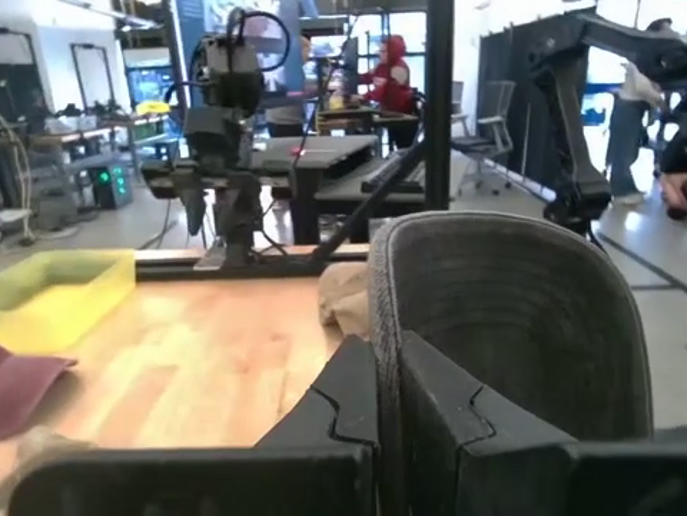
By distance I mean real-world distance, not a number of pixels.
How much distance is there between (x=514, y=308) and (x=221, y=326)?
1.946ft

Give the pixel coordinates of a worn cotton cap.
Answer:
[517,337]

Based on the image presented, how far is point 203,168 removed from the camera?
1.803 ft

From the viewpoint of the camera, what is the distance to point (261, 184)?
1.874 feet

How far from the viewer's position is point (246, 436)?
0.47 metres

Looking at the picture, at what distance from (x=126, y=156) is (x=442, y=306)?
5.81 meters

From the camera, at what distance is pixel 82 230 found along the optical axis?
4157 millimetres

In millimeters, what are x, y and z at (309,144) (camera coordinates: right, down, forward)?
(-113, -376, 1534)

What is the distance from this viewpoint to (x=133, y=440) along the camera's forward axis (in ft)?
1.52

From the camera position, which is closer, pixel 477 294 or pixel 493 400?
pixel 493 400

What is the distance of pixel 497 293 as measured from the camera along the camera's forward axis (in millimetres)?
167

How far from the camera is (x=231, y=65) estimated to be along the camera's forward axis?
0.54m

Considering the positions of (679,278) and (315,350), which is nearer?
(315,350)

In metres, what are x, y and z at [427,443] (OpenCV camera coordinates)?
(0.013, 0.030, 0.074)

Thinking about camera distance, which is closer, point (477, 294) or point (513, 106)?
point (477, 294)

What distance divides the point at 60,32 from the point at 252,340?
18.343ft

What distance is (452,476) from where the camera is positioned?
6.3 cm

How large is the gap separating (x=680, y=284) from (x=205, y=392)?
10.126 ft
